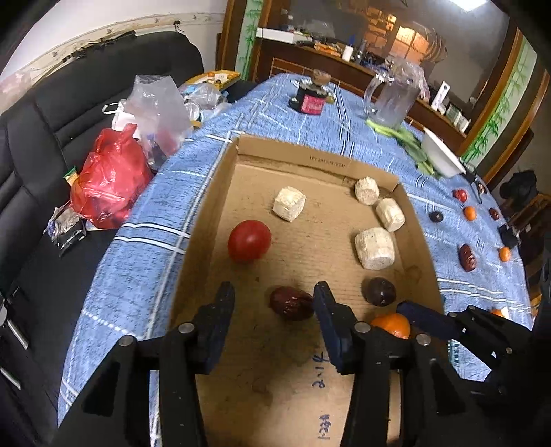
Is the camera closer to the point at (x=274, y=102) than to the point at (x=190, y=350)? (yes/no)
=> no
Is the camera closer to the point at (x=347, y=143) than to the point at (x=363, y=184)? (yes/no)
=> no
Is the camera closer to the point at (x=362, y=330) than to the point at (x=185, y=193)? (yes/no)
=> yes
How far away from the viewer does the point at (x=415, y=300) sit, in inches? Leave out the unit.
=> 6.7
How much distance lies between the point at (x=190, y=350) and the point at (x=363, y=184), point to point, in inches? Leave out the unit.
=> 8.8
